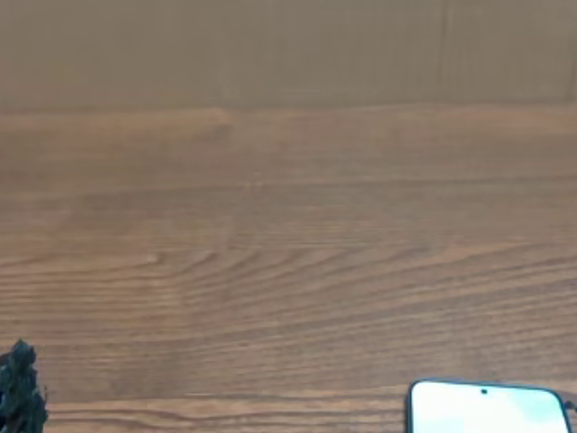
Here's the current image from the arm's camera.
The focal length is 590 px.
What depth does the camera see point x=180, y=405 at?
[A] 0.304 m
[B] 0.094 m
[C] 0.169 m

[A] 0.304 m

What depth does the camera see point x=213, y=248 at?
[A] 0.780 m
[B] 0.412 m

[B] 0.412 m

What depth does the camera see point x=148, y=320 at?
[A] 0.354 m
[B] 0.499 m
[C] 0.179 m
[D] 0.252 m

[A] 0.354 m

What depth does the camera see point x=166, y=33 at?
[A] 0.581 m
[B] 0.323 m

[A] 0.581 m

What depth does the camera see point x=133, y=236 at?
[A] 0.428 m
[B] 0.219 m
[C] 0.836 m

[A] 0.428 m

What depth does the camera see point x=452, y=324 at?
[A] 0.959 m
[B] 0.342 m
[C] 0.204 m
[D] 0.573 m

[B] 0.342 m

